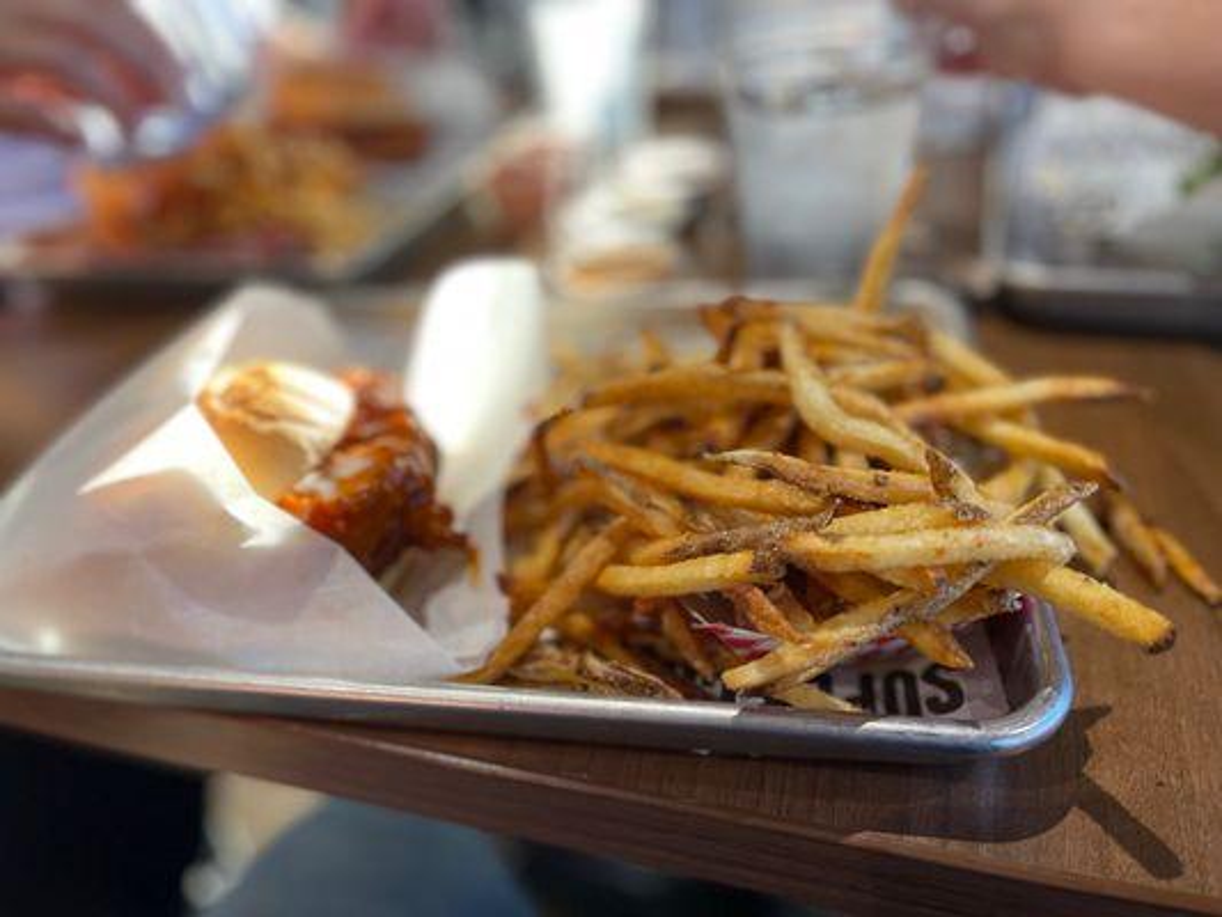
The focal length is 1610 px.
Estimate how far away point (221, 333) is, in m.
0.645
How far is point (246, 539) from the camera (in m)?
0.537
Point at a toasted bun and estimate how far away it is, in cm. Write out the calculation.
Position in the image: (276, 420)
Edge pixels: (200, 409), (347, 427)
Apparent size = √((347 − 200)² + (427 − 409)²) = 148 px
Actual size ≈ 5.4 cm
Depth = focal length × actual size / apparent size = 1610 × 5.4 / 148 = 58.7 cm
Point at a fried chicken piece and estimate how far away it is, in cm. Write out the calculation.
Position in the image: (377, 482)
Edge pixels: (365, 370), (384, 569)
Apparent size = √((384 − 365)² + (569 − 370)²) = 200 px
Actual size ≈ 7.1 cm
Depth = focal length × actual size / apparent size = 1610 × 7.1 / 200 = 57.2 cm
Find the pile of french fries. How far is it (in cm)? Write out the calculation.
Position in the image: (808, 505)
Edge pixels: (512, 546), (1110, 471)
Apparent size = √((1110 − 512)² + (546 − 471)²) = 603 px
Actual size ≈ 19.8 cm
Depth = focal length × actual size / apparent size = 1610 × 19.8 / 603 = 52.9 cm
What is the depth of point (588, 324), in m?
0.771
